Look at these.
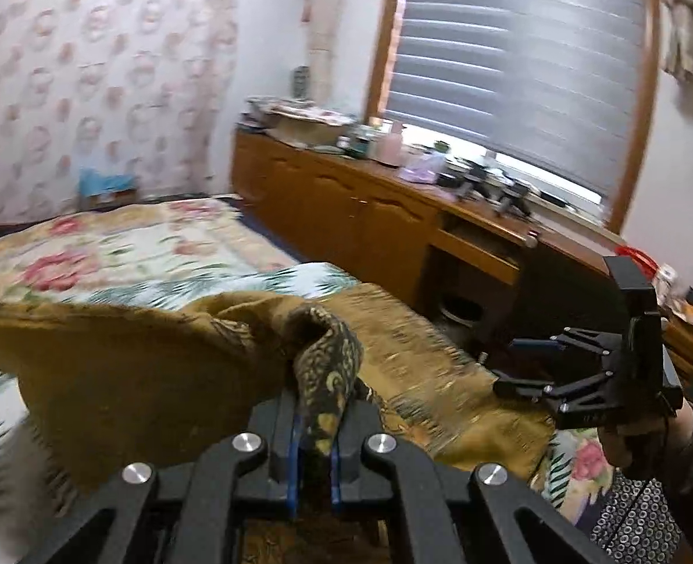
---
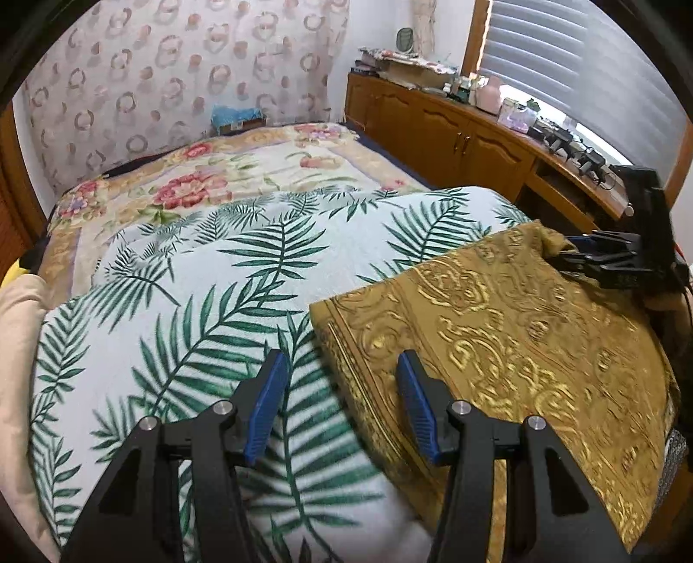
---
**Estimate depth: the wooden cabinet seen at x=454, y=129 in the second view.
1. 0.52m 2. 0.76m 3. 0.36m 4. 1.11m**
4.

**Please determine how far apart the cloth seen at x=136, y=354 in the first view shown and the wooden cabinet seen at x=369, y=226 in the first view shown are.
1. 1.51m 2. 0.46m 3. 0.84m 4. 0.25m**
1.

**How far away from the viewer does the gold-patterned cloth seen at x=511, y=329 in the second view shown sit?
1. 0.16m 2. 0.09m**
1.

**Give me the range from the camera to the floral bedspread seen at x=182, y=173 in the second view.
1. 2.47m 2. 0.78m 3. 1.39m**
2.

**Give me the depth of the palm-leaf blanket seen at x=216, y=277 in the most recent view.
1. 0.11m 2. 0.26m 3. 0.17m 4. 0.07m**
3.

